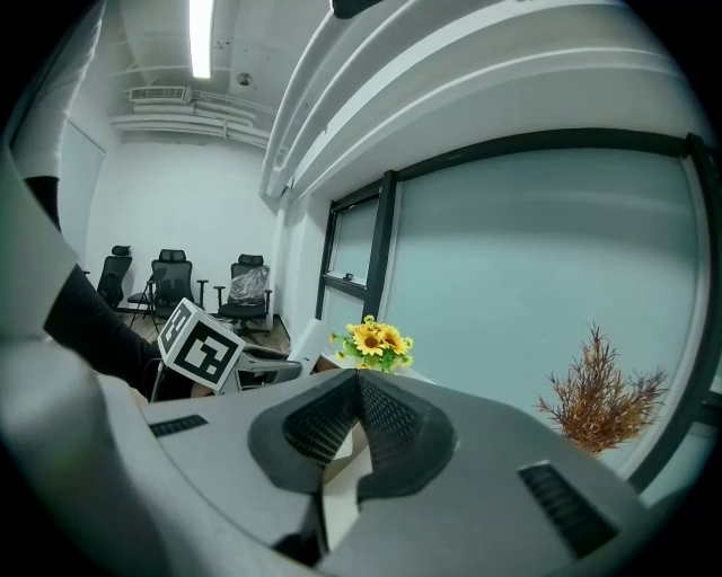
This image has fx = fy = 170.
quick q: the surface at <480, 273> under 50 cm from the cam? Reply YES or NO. NO.
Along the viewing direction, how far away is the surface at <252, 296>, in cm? Around 197.2 cm.
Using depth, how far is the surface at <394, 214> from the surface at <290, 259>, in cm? Around 152.6 cm.
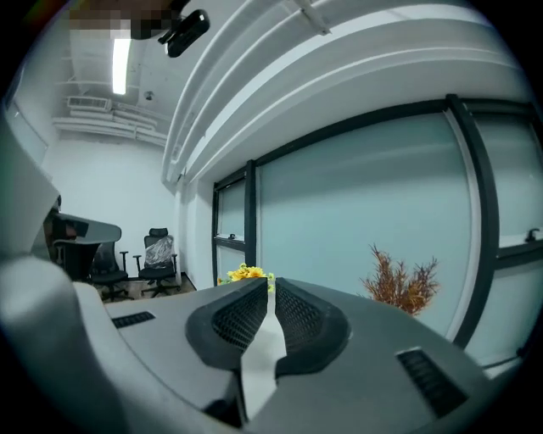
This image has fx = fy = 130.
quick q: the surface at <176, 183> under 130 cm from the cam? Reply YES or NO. NO.
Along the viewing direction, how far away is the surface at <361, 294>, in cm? Around 59.2 cm.
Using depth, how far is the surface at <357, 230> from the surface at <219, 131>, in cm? Around 141.3 cm.
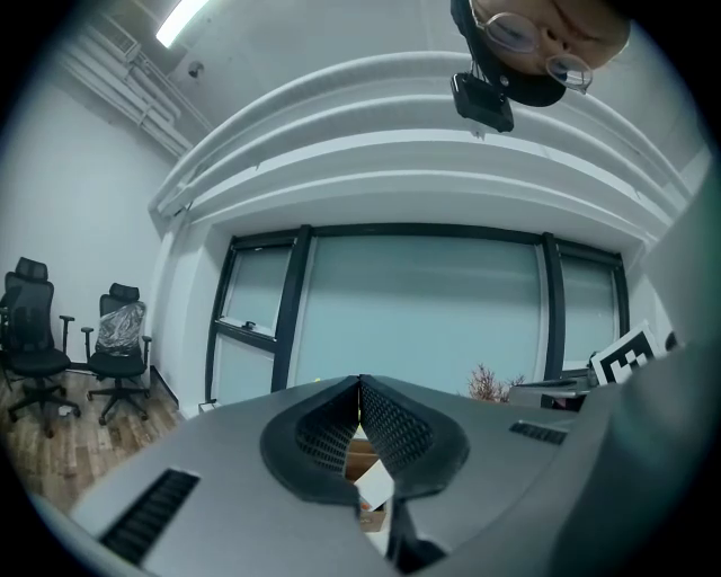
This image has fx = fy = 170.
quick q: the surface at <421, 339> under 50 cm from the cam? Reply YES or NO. NO.
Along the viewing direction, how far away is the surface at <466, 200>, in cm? Around 71.4 cm.
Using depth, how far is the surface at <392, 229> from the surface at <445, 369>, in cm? Around 88.6 cm.
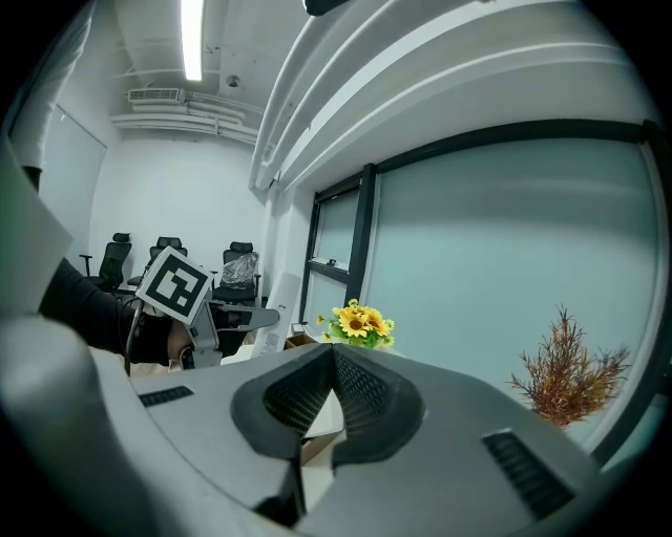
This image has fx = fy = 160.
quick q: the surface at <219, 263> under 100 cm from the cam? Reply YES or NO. NO.
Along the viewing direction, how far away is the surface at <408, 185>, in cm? Around 87.6 cm.
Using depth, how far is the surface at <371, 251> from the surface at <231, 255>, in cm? Around 196.3 cm.
